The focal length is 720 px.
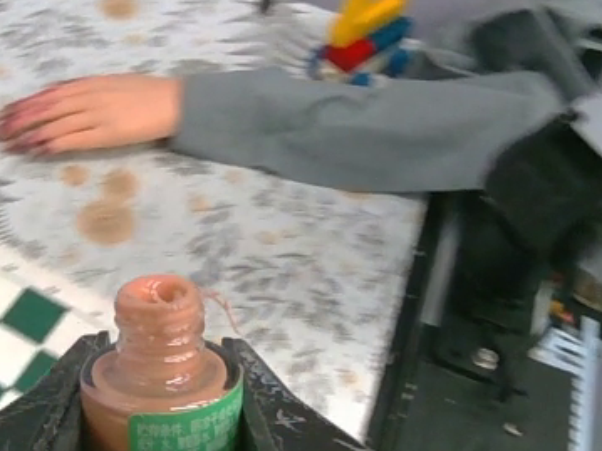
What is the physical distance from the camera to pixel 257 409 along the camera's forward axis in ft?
0.337

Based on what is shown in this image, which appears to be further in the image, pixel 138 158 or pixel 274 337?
pixel 138 158

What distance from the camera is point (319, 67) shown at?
0.701m

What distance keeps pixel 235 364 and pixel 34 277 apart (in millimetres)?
438

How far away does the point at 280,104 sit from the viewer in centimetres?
62.4

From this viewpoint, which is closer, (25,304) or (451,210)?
(25,304)

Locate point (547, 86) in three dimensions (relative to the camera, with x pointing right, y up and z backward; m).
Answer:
(0.204, 0.117, -0.662)

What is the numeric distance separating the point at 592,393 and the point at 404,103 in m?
0.272

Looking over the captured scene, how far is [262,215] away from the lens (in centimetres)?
60.0

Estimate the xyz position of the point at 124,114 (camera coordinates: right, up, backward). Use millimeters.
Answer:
(-145, 91, -582)

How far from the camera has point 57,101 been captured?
1.904ft

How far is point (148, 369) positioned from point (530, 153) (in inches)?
17.76

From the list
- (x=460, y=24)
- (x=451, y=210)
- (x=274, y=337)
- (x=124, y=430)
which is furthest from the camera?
(x=460, y=24)

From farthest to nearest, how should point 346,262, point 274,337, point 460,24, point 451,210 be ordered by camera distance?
point 460,24
point 451,210
point 346,262
point 274,337

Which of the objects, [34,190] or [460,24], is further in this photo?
[460,24]

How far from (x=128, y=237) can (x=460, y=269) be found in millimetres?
262

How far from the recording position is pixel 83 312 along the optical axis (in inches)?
19.67

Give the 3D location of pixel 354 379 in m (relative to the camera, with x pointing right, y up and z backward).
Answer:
(0.036, -0.111, -0.525)

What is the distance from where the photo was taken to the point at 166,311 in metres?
0.097

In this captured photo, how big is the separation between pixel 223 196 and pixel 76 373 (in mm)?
491

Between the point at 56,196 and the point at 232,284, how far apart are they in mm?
159

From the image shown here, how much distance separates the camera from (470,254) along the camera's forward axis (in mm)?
590

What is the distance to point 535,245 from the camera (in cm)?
51.4
